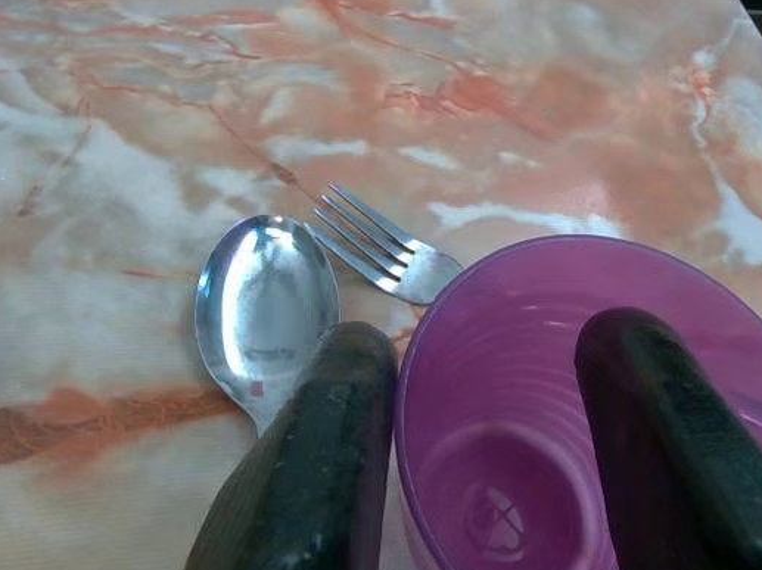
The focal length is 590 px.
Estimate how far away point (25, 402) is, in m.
0.162
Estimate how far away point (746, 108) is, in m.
0.282
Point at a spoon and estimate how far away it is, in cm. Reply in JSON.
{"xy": [264, 314], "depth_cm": 16.8}
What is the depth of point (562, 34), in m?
0.287
